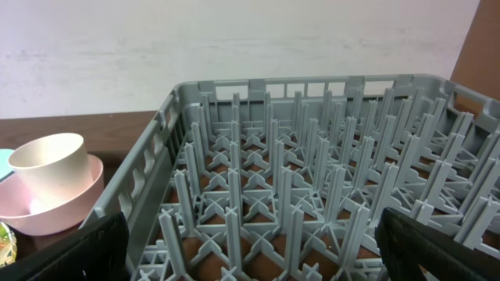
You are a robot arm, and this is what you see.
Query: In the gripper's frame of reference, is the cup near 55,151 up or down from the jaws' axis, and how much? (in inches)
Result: down: 3.0 inches
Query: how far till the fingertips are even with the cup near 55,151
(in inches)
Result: 8.4 inches
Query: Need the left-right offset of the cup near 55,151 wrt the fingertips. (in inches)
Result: left: 9.8 inches
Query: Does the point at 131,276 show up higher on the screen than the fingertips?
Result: no
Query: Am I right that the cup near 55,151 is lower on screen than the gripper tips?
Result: no
